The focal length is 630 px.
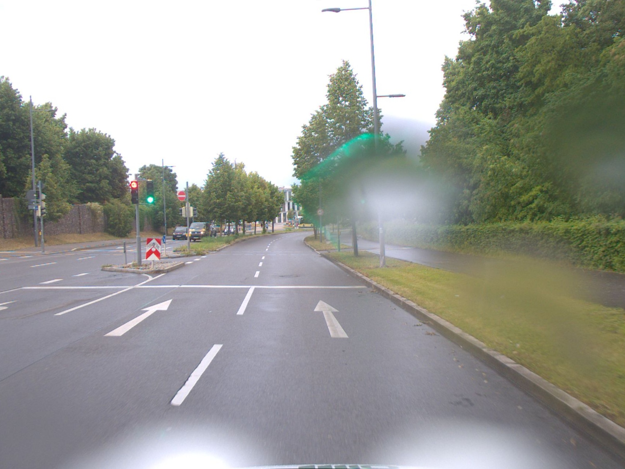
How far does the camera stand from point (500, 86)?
114 feet

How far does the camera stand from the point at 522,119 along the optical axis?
29.8 meters

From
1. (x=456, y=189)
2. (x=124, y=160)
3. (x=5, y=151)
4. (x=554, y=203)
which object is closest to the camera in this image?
(x=554, y=203)

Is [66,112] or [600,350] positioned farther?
[66,112]

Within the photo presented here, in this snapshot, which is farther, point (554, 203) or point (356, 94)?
point (356, 94)

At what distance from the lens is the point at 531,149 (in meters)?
28.8

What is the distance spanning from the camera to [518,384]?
618cm

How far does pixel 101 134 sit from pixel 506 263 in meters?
66.2

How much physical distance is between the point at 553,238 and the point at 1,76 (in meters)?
50.5

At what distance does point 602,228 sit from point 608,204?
14.9 feet

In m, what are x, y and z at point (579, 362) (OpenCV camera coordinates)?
(2.71, 1.23, 6.40)

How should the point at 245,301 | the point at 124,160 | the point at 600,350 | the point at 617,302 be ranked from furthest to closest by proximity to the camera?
the point at 124,160 → the point at 245,301 → the point at 617,302 → the point at 600,350

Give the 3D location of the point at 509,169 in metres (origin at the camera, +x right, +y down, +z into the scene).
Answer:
(8.42, -2.66, 26.89)

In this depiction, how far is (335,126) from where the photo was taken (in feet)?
105

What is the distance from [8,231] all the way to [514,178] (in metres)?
36.1

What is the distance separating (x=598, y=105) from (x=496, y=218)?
6.39 metres

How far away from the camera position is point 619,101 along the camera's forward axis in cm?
2083

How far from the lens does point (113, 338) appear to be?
8.41 m

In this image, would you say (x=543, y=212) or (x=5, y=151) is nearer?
(x=543, y=212)

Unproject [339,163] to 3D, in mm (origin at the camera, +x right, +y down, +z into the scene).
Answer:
(1411, -3581, 33328)

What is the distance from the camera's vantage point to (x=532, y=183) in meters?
25.0

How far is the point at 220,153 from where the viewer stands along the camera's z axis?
60551 mm

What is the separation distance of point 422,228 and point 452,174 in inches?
183
